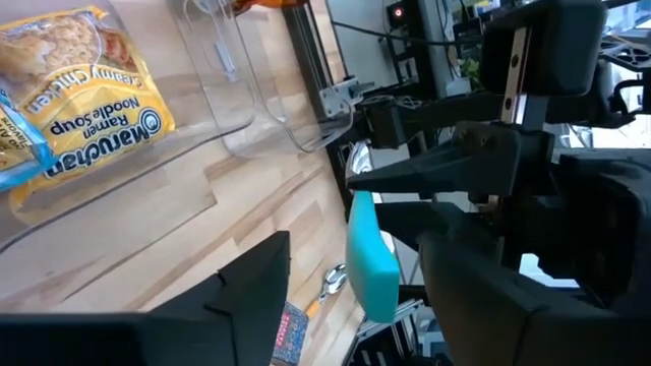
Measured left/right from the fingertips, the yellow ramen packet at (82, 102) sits 17.9 centimeters to the left.
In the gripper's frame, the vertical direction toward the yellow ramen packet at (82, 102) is up.
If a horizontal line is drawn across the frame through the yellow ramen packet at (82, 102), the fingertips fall below it.
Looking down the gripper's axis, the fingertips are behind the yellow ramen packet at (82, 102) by 13.3 centimeters.
